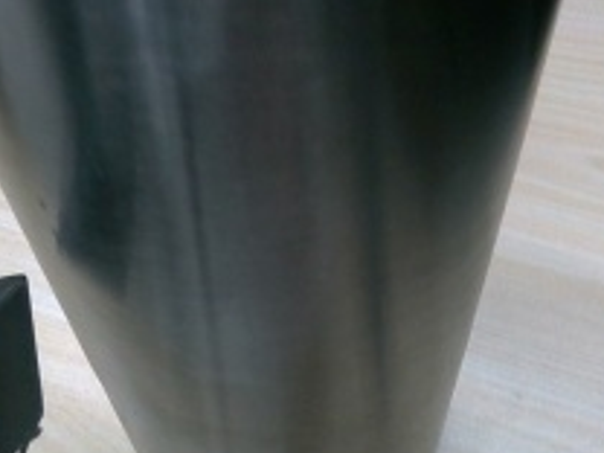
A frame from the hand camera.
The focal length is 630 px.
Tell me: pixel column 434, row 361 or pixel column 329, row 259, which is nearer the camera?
pixel column 329, row 259
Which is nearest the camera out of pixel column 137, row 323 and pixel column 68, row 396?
pixel column 137, row 323
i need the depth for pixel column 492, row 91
7cm
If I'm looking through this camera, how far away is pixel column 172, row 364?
10cm
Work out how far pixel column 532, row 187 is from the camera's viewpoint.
24cm
